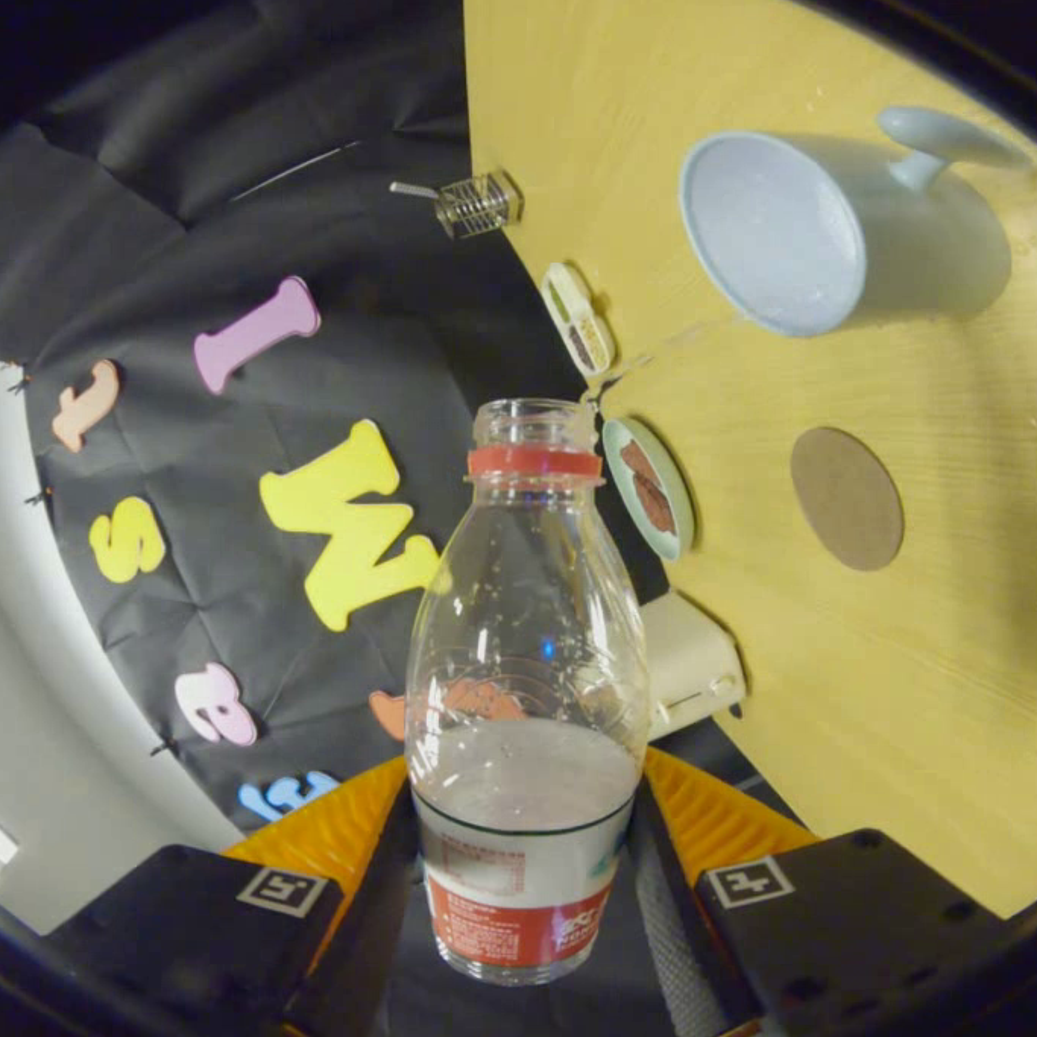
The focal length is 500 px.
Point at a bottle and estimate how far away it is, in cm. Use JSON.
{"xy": [532, 708], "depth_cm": 9.5}
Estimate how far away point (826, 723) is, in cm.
38.2
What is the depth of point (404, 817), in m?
0.105
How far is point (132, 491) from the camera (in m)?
0.908
